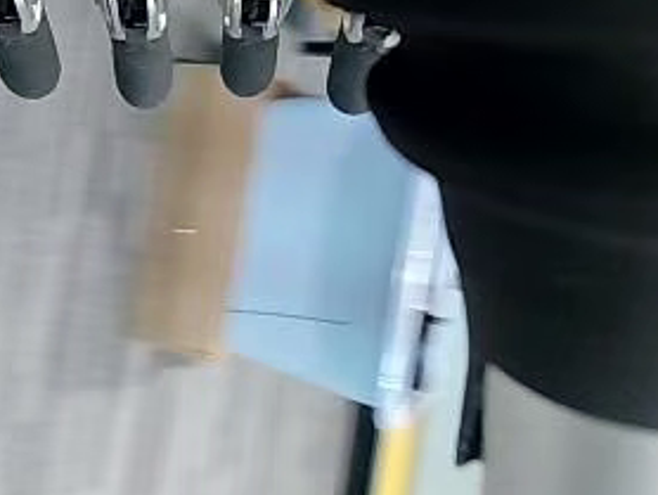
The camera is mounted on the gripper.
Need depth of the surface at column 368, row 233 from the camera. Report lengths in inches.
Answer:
37.4 inches
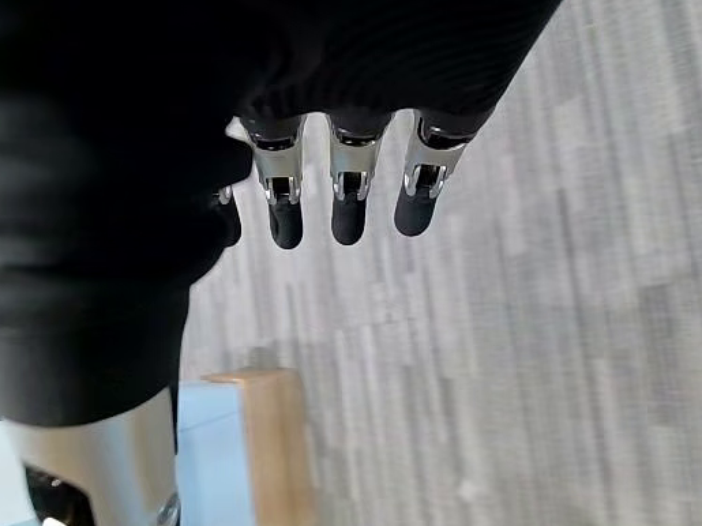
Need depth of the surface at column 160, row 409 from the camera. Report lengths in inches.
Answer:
2.5 inches
